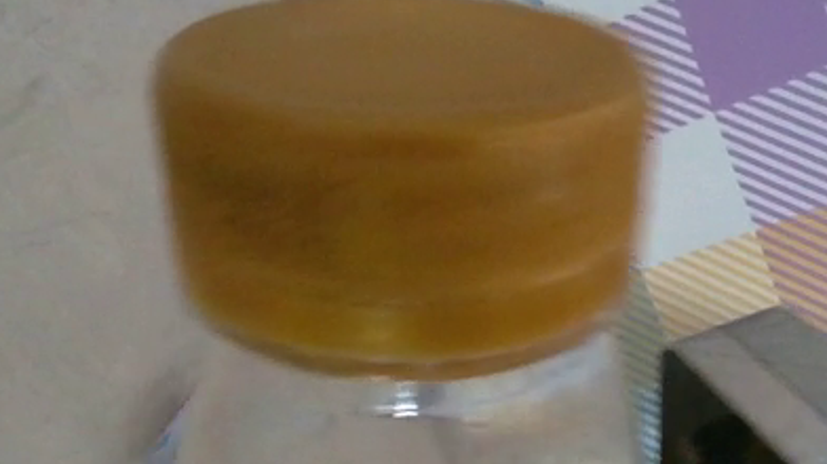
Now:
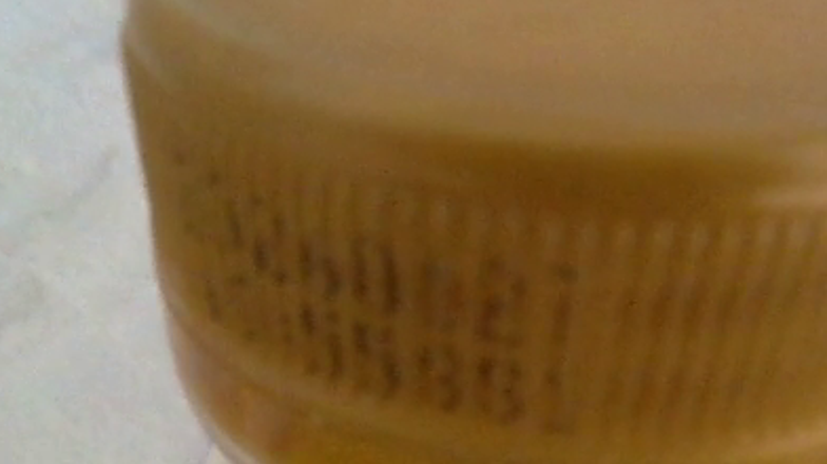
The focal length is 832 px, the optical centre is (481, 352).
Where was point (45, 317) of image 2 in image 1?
out of view
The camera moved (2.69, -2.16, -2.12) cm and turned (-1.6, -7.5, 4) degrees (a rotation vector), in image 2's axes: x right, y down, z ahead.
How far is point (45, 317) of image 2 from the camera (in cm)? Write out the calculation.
Same point in image 1: out of view, so can't triangulate
Depth by eye ≈ 38.1 cm
